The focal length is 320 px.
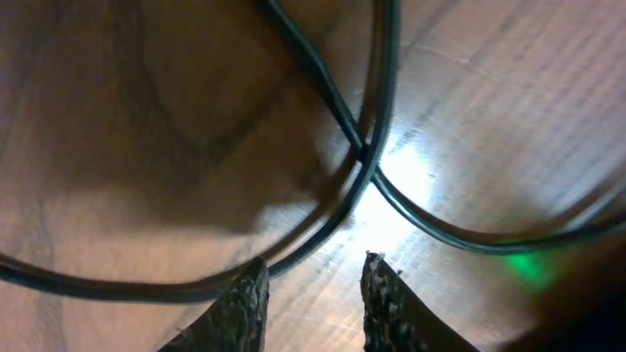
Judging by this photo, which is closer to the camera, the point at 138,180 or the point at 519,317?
the point at 138,180

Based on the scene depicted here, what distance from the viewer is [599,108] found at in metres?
0.099

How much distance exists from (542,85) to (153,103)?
0.116 m

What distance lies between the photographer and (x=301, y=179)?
105 mm

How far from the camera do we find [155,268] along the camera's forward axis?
0.116 metres

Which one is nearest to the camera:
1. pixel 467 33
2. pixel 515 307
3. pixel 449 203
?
pixel 467 33

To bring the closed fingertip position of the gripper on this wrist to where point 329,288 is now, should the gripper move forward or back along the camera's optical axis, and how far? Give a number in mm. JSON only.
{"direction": "forward", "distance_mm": 30}

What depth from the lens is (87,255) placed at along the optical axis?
0.369 ft

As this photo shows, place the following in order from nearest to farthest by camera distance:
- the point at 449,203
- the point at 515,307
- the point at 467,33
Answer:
the point at 467,33
the point at 449,203
the point at 515,307

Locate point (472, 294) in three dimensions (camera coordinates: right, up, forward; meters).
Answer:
(0.067, -0.050, 0.130)

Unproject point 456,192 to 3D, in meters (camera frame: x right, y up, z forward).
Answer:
(0.051, -0.006, 0.109)

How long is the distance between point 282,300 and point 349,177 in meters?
0.059

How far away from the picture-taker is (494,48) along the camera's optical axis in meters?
0.090

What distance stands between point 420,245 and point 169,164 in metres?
0.092

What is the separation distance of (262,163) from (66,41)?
2.44 inches

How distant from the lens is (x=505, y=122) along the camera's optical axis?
0.327 ft

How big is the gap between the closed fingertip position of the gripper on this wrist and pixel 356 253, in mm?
30

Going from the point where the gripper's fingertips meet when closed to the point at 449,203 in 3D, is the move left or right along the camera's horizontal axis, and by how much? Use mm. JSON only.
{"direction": "right", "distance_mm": 49}

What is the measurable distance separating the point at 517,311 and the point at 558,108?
3.50 inches

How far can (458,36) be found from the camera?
0.088 metres

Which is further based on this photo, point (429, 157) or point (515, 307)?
point (515, 307)

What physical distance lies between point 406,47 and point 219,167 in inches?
2.62

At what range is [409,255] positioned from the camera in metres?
0.120

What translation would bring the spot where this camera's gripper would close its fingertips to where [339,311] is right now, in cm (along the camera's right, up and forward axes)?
(1.2, -2.1, 3.5)

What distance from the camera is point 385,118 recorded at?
9.7 cm

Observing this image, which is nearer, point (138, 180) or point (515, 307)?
point (138, 180)

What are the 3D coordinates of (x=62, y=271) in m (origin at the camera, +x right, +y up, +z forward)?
(-0.091, -0.035, 0.115)
